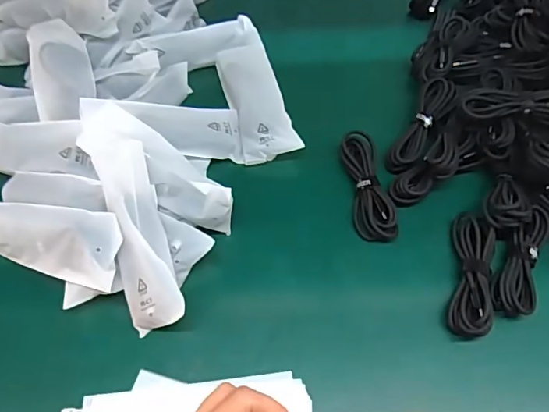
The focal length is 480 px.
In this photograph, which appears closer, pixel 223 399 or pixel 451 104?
pixel 223 399

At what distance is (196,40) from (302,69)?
12.8cm

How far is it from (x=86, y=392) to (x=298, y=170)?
0.28m

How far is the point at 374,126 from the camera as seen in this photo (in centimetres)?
52.8

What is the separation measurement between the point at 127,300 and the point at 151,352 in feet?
0.15

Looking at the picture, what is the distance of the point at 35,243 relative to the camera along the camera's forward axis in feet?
1.32

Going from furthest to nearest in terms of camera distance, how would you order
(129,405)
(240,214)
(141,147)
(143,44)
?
(143,44)
(240,214)
(141,147)
(129,405)

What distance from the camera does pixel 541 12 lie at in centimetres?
50.9

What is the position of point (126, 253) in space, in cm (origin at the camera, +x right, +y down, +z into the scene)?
(-12.1, 3.9, 39.0)

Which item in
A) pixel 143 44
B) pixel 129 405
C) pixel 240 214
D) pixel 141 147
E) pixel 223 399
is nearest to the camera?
pixel 223 399

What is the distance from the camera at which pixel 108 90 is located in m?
0.51

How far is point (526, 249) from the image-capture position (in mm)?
417

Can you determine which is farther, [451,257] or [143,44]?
[143,44]

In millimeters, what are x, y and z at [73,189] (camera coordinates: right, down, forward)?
(-180, -15, 428)

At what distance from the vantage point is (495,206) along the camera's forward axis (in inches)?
16.14

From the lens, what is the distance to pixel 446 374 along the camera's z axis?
0.38 metres

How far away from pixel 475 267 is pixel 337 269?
0.387ft

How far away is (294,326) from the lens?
40.2cm

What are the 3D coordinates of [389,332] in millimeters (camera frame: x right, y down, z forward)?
(97, 106, 400)

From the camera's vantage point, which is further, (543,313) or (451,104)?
(451,104)

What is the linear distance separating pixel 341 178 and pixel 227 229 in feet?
0.44

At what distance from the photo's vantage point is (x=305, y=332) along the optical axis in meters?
0.40

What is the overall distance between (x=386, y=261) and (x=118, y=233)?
238mm
